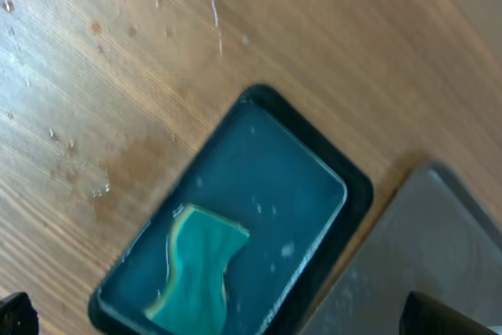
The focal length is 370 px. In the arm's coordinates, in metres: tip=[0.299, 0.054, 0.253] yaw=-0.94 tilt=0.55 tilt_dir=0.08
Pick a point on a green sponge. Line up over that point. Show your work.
Green sponge: pixel (196, 274)
Going straight down, the gripper lands at: (130, 217)
Error right in the picture ~ 0.066 m
Error up in the picture ~ -0.058 m
Picture right, in the arm's axes = (cos(yaw), sin(yaw)) = (cos(-0.94), sin(-0.94)) = (0.590, -0.808)
Picture up, in the arm's axes = (-sin(yaw), cos(yaw)) = (0.808, 0.590)
Move = error right * picture right + error up * picture up = 0.066 * (0.590, -0.808) + (-0.058) * (0.808, 0.590) = (-0.008, -0.088) m
Target = tip + move = (0.299, 0.054) + (-0.008, -0.088) = (0.291, -0.034) m
Distance to move = sqrt((-0.008)**2 + (-0.088)**2) = 0.088 m
Already lined up (within 0.02 m)? 0.088 >= 0.02, so no
